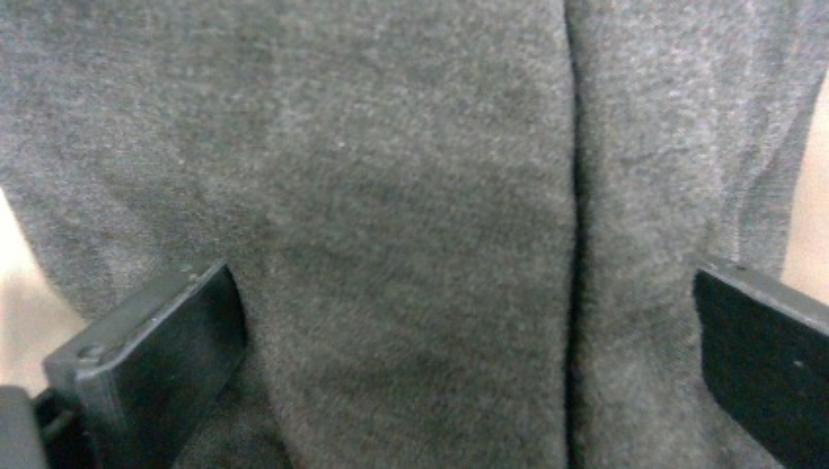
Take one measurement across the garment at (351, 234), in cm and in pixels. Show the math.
Physical size: about 19.0 cm
Edges: (28, 234), (783, 234)
Size in the image = 783 - 28 = 755 px
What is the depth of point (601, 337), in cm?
8.8
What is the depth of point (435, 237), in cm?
8.6
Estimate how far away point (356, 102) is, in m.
0.088
